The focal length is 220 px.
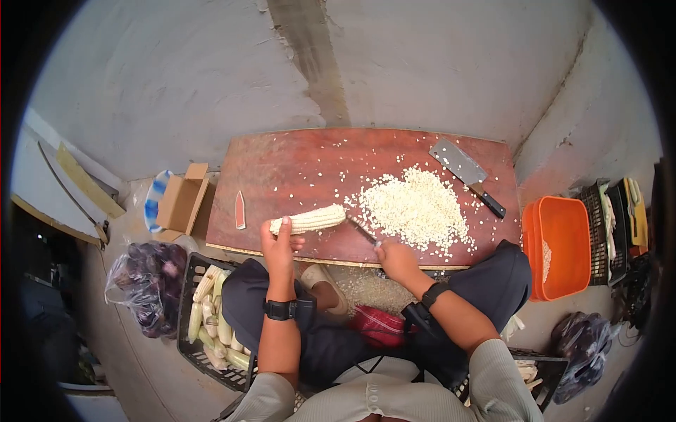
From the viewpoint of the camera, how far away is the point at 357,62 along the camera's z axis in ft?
1.367

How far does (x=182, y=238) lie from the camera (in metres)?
0.916

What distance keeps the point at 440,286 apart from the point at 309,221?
28.5 centimetres

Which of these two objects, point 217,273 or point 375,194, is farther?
point 217,273

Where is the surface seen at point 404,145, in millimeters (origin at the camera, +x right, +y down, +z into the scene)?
(191, -195, 585)

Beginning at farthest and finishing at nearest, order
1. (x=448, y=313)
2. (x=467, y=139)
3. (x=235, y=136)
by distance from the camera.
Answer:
(x=235, y=136)
(x=467, y=139)
(x=448, y=313)

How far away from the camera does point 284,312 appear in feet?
1.133

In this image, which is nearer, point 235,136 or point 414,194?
point 414,194

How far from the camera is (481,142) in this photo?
553 mm

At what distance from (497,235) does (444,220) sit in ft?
0.591

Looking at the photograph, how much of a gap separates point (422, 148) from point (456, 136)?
13.6 centimetres

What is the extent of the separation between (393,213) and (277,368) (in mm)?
438

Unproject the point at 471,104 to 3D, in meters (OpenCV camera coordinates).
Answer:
(0.375, -0.305, 0.466)

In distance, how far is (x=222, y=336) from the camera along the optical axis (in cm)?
63.1

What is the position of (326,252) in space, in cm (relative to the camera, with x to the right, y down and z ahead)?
(-3.0, 10.1, 54.3)

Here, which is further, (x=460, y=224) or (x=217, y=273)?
(x=217, y=273)

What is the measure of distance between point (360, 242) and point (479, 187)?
373 mm

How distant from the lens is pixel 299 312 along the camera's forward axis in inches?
13.61

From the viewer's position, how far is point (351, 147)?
606mm

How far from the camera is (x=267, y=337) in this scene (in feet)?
1.088

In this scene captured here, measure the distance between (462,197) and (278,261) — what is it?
19.39 inches

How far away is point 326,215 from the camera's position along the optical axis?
0.427 meters

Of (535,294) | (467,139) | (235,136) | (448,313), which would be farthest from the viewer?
(235,136)
